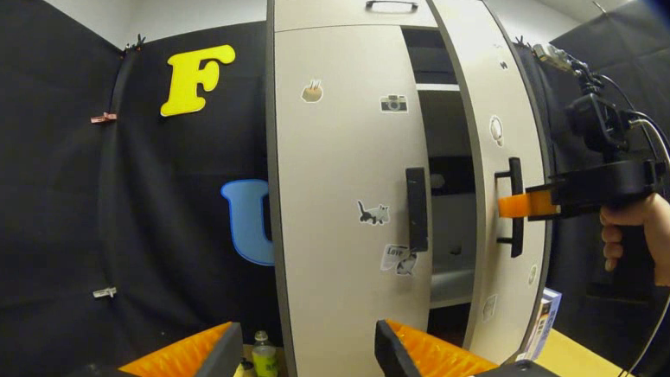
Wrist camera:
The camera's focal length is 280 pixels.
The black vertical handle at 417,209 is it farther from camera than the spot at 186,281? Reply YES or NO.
NO
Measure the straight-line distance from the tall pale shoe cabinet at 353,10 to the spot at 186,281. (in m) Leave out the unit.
1.041
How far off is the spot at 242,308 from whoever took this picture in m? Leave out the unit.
0.838
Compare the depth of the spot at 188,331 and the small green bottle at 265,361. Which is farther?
spot at 188,331
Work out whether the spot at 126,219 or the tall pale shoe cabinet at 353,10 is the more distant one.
spot at 126,219
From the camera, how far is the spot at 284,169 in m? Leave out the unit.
0.458
